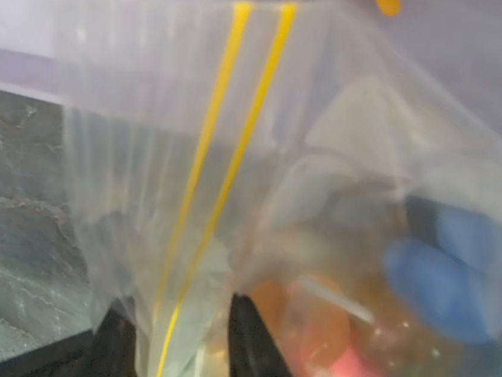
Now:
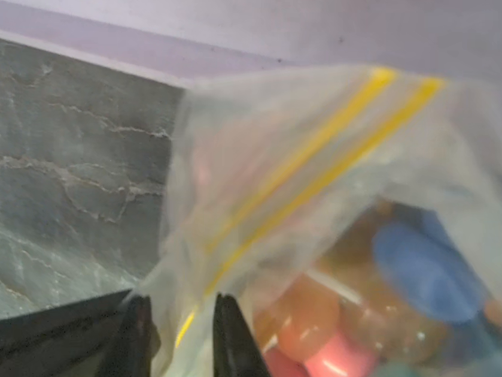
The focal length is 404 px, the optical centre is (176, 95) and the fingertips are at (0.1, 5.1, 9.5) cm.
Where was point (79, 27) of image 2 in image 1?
[57, 69]
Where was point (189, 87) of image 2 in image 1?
[168, 126]
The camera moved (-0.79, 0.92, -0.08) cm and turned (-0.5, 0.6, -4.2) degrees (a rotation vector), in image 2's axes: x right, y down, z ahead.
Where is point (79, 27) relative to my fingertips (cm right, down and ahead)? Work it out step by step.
Same point in image 1: (57, 69)
Lens distortion: small, but non-square pixels can throw off triangulation
Estimated depth ≈ 13.8 cm
Right of the camera = (x - centre x) · depth / focal length = (79 - 176) · 13.8 / 404 = -3.3 cm
Down from the camera = (y - centre y) · depth / focal length = (27 - 95) · 13.8 / 404 = -2.3 cm
Offset = (right, down, depth) - fingertips = (-3.3, -2.3, 13.8) - (0.1, 5.1, 9.5) = (-3.4, -7.4, 4.3) cm
Is that point where the fingertips would close? no
